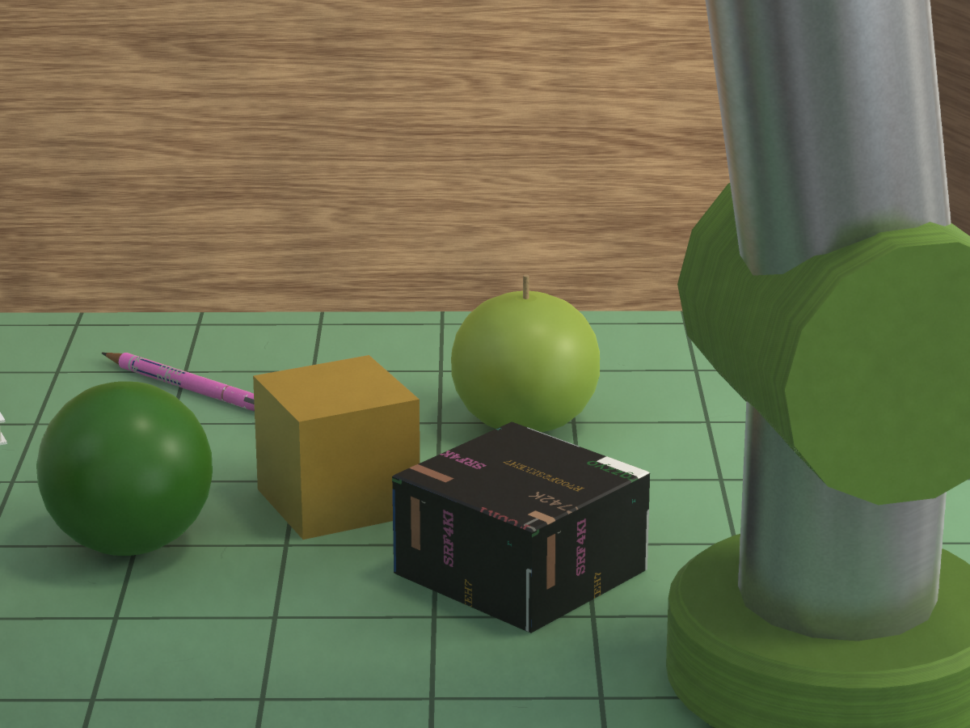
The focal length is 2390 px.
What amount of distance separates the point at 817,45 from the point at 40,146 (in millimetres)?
820

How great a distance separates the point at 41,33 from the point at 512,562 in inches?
26.46

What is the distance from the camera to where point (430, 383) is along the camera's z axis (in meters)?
1.078

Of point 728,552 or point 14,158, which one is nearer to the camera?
point 728,552

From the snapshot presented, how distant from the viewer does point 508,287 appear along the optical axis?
147.6 cm

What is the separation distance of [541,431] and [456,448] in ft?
0.356

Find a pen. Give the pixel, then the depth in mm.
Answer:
[183,379], 1068 mm

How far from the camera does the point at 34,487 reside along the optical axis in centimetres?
97.8

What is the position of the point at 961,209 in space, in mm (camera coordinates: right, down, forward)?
(484, -157, 2429)

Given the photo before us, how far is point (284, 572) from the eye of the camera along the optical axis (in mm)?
909

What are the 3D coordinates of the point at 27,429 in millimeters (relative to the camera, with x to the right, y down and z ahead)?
(-197, 28, 1031)

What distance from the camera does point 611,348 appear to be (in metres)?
1.117

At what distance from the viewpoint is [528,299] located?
39.79 inches

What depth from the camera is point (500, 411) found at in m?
1.002

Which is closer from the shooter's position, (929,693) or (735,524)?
(929,693)

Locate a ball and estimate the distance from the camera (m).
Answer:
(124, 468), 0.883 m

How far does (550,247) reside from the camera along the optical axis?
146.6 cm

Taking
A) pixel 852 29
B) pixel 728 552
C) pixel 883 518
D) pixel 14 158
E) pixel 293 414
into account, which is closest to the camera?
pixel 852 29

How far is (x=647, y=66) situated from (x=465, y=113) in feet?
0.369
